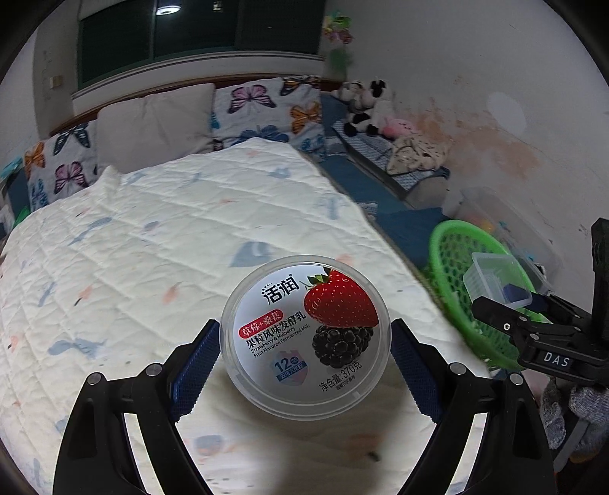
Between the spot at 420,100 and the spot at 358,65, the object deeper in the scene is the spot at 358,65.
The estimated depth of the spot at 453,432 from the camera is 1.6 inches.
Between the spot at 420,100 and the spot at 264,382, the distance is 51.4 inches.
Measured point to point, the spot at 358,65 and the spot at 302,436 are 69.3 inches apart.
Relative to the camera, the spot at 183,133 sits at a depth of 31.3 inches.
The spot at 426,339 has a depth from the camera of 7.8 inches.
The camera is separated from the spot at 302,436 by 5.3 inches.
